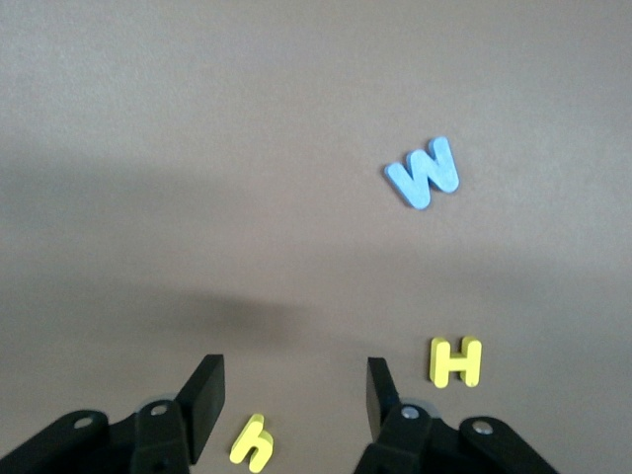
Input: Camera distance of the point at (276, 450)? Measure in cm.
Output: 25.3 cm
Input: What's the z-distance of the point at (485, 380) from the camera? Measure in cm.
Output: 25.3 cm
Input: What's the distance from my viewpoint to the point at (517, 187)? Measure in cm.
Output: 23.2 cm
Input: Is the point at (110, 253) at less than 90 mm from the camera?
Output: nope
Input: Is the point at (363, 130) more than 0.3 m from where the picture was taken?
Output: nope
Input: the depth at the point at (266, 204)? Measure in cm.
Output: 22.5 cm
